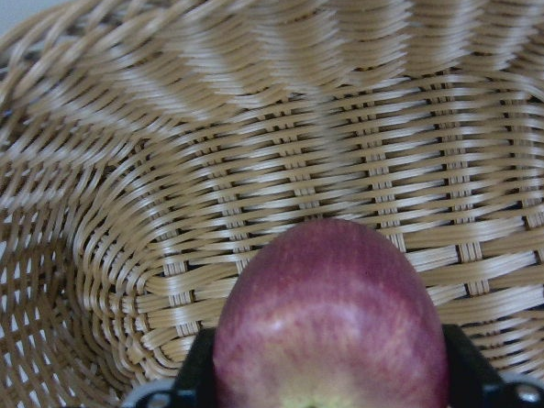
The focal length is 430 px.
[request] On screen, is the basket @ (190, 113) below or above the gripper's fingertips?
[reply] above
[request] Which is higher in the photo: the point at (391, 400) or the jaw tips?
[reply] the jaw tips
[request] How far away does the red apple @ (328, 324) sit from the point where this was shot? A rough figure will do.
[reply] 12 cm
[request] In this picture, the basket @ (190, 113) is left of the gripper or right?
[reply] left
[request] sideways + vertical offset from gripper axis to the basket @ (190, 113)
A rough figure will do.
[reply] left by 5 cm, up by 9 cm
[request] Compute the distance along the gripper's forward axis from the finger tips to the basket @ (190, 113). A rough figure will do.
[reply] 2 cm
